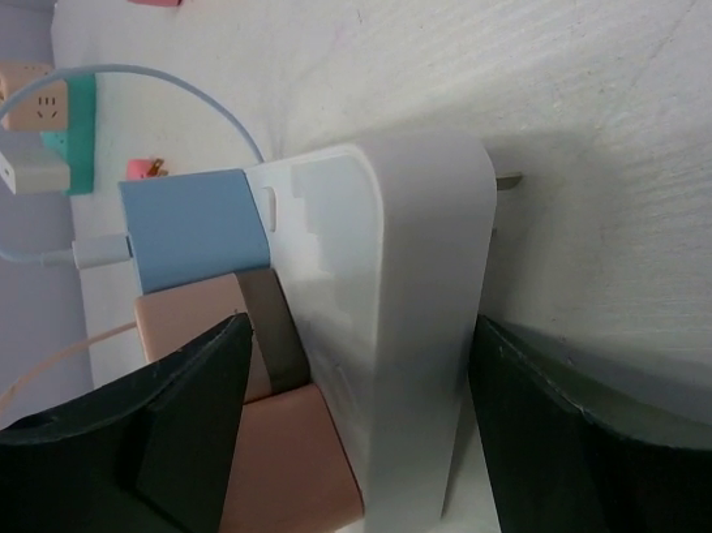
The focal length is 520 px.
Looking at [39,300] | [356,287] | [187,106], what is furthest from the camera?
[39,300]

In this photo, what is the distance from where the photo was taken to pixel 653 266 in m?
0.109

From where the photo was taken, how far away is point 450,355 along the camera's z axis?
0.423 ft

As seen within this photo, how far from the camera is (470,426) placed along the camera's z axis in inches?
6.13

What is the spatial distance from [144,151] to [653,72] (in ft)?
1.310

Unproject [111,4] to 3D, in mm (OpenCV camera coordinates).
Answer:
(-223, -239, 466)

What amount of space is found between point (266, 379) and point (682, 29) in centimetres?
13.2

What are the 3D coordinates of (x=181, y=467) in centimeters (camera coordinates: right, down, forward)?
(-3.2, 3.7, 9.4)

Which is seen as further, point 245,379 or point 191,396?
point 245,379

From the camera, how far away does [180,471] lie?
94mm

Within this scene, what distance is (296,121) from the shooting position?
222 millimetres

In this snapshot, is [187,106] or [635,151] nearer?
[635,151]

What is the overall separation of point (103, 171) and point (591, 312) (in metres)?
0.558

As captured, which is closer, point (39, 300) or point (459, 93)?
point (459, 93)

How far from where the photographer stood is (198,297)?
0.156 m

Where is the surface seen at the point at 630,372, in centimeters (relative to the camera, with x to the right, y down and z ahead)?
(6.2, 2.4, 11.5)

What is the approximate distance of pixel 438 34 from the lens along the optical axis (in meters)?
0.152

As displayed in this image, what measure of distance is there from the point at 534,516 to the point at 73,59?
29.30 inches

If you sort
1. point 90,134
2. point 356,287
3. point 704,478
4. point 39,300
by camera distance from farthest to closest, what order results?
point 39,300
point 90,134
point 356,287
point 704,478

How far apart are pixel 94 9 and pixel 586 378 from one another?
60.0 cm

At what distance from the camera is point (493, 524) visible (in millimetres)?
152

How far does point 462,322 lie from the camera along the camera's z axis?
0.125 meters

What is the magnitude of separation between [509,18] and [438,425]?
11.0 centimetres
